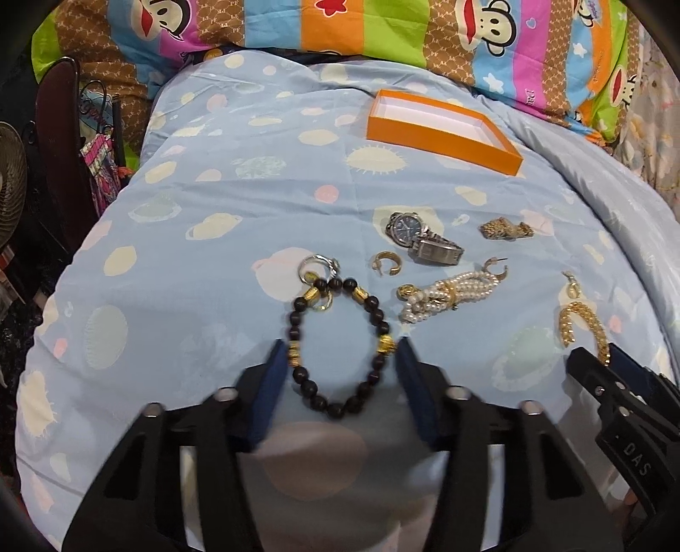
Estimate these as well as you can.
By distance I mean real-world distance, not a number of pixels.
Tell me the distance between the point at (x=451, y=423) and the point at (x=531, y=262).
about 16.8 centimeters

For this image, is the camera closer to the point at (x=451, y=423) or not, when compared with the point at (x=426, y=285)? Return a boolean.
true

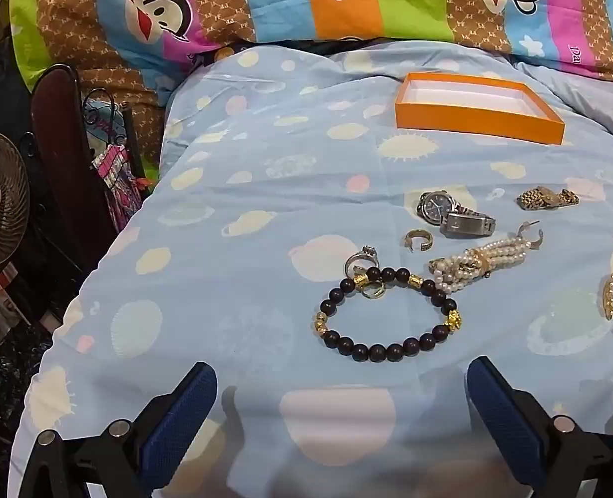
Tell me the distance between the point at (x=357, y=155) and the point at (x=560, y=169).
about 20.6 centimeters

For this image, is the camera closer to the point at (x=527, y=432) or not, when compared with the point at (x=357, y=155)? Return a boolean.
true

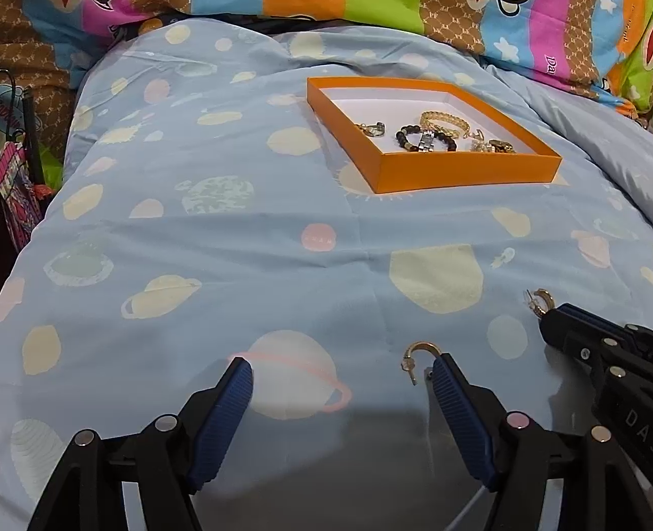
Tell me the distance between the point at (x=412, y=464) and the point at (x=73, y=220).
about 28.2 centimeters

For this image, is the camera closer to the point at (x=73, y=220) or not, when compared with the point at (x=391, y=84)? Return a boolean.
true

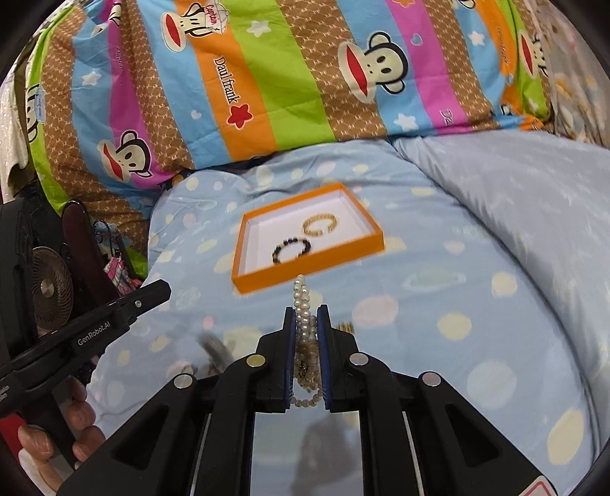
Tell me the distance between the point at (x=125, y=157) and the point at (x=263, y=75).
about 47.2 centimeters

For this image, is the camera closer to the point at (x=476, y=366) or not, when compared with the point at (x=190, y=206)? Return a boolean.
true

